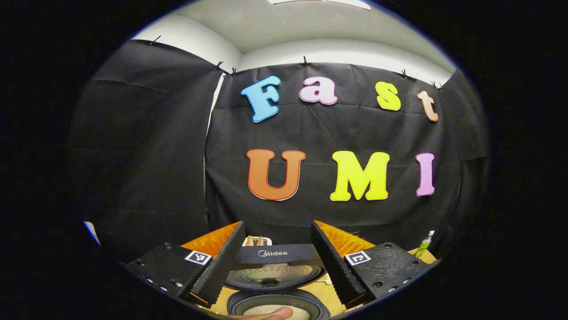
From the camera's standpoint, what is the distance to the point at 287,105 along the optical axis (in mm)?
764

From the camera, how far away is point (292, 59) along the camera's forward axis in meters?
0.900

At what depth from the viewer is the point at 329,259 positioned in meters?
0.080

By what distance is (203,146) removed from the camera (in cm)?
74.2

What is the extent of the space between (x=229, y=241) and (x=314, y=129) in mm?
704

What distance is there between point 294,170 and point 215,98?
0.777 m

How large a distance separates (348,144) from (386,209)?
1.509 feet

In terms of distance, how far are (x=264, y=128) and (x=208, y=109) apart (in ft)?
1.335

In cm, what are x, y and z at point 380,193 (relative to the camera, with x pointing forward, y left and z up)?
(59.3, -50.3, -19.0)

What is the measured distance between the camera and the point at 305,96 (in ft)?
2.440

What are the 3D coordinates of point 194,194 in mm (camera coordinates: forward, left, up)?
(670, 502, -219)

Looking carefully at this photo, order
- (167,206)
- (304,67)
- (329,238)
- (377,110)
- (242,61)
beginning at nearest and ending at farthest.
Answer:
(329,238) < (167,206) < (377,110) < (304,67) < (242,61)

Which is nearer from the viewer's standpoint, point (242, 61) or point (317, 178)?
point (317, 178)

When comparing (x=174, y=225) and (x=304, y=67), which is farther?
(x=304, y=67)

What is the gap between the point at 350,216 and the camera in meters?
0.614

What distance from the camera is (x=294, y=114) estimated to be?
74.6 cm

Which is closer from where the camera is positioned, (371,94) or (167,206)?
(167,206)

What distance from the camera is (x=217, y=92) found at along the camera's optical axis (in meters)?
0.836

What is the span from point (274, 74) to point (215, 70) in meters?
0.445

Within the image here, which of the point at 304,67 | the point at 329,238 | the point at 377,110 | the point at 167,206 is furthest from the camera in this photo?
the point at 304,67

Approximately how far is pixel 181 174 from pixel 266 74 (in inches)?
36.62

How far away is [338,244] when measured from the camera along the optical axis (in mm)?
90

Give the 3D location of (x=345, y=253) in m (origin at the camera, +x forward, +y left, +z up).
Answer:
(0.076, -0.046, -0.077)
